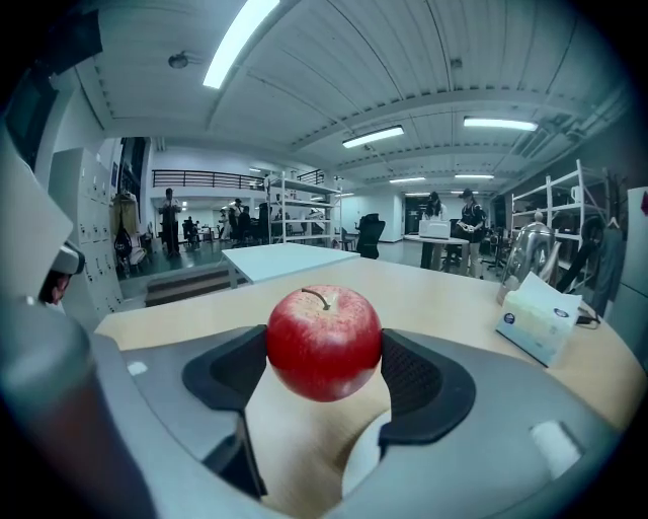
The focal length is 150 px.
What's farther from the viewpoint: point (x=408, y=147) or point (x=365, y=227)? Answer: Point (x=408, y=147)
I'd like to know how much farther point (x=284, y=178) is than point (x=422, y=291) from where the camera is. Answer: 2.33m
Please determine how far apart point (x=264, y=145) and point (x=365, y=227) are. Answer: 2.74m
